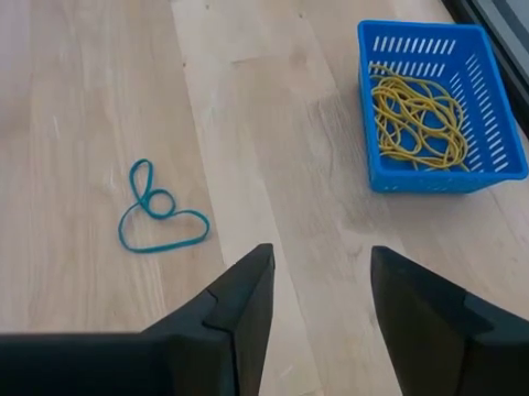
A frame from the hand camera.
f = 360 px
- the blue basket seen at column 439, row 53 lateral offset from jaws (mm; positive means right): 128
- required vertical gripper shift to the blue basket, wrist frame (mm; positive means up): 67
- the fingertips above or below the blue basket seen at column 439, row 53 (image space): below
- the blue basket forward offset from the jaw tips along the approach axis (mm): 262
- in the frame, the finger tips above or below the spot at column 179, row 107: below
